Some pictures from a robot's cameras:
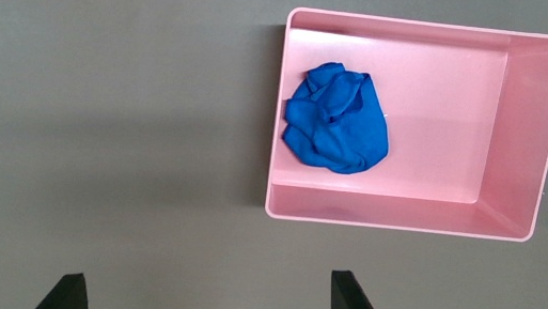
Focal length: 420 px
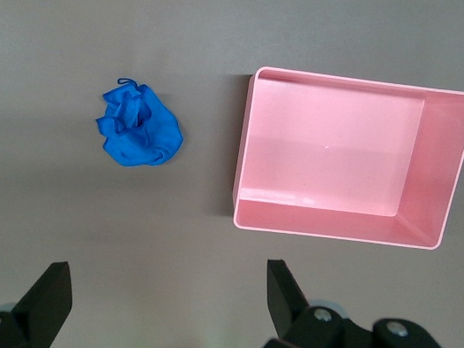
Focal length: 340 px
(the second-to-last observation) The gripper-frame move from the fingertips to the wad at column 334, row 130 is 14 centimeters right, 1 centimeter up and 38 centimeters forward.
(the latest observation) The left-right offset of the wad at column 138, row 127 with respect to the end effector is 7 centimeters left.
